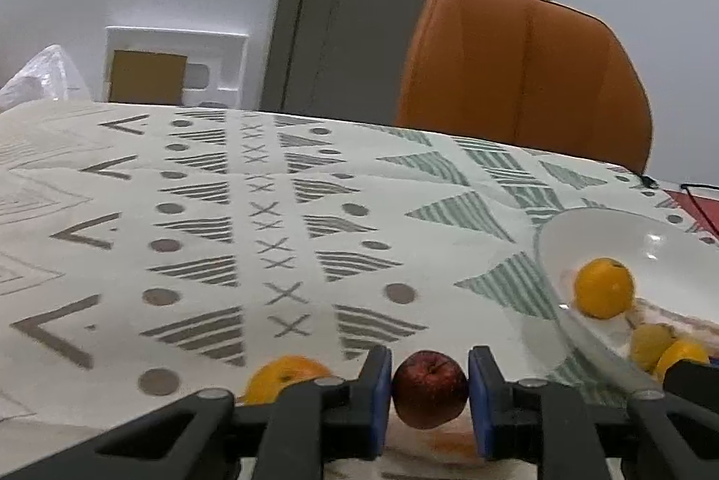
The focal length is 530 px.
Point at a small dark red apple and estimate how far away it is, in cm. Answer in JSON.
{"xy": [430, 388], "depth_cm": 13.1}
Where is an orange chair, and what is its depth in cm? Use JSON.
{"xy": [525, 77], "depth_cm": 83.4}
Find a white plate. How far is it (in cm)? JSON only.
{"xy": [711, 256], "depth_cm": 37.5}
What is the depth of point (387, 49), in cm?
165.1
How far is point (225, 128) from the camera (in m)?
0.42
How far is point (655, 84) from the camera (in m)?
1.25
